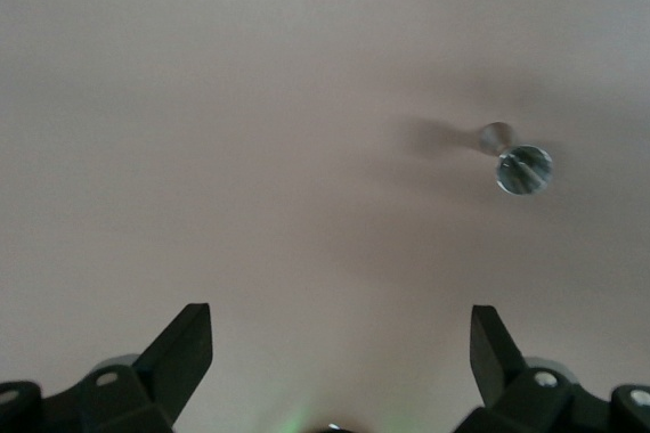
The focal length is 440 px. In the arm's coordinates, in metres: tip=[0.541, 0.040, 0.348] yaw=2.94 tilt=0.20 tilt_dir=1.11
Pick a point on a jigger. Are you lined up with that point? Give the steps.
Jigger: pixel (520, 166)
Going straight down, the gripper lands at: (375, 133)
Gap right in the picture: about 0.133 m
Gap up in the picture: about -0.008 m
Picture right, in the arm's axes = (cos(yaw), sin(yaw)) = (cos(2.94), sin(2.94)) = (-0.980, 0.200)
Picture up, in the arm's axes = (-sin(yaw), cos(yaw)) = (-0.200, -0.980)
Move = gap right * picture right + gap up * picture up = 0.133 * (-0.980, 0.200) + (-0.008) * (-0.200, -0.980) = (-0.129, 0.034) m
New position = tip + move = (0.541, 0.040) + (-0.129, 0.034) = (0.412, 0.074) m
Length of the move = sqrt((-0.129)^2 + 0.034^2) = 0.133 m
Lined up (within 0.02 m)? 0.133 >= 0.02, so no
